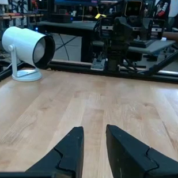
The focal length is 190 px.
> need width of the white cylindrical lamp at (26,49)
13.9cm.
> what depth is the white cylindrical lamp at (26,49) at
57.1cm.
